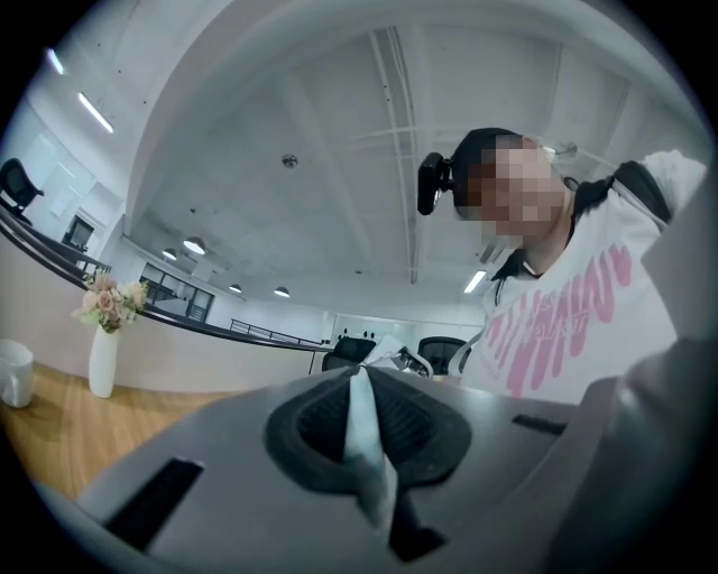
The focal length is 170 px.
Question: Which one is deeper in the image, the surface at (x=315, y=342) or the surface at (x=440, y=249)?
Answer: The surface at (x=315, y=342)

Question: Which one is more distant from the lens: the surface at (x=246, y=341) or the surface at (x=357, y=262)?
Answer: The surface at (x=357, y=262)

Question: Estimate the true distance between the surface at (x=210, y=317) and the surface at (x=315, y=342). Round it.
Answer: 4.0 m

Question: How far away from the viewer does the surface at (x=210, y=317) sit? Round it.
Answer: 4.9 m

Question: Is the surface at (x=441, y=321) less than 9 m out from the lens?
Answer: Yes

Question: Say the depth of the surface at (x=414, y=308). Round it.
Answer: 5.2 m

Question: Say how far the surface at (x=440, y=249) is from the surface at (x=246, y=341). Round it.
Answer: 3.9 m

